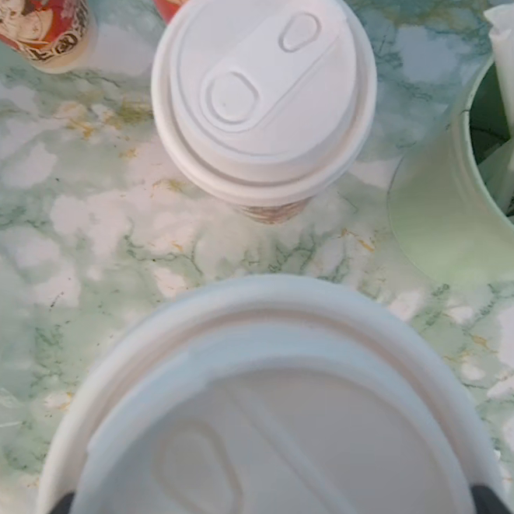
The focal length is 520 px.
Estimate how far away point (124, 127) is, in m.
0.376
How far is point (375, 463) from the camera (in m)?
0.086
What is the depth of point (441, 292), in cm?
35.8
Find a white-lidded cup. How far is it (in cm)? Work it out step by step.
Position in the image: (263, 64)
Edges: (179, 169), (349, 9)
Size in the image = √((349 - 179)² + (169 - 9)²) = 233 px
Actual size ≈ 8.5 cm
Distance from the camera = focal length · actual size / size in the image = 520 · 8.5 / 233 = 19.0 cm
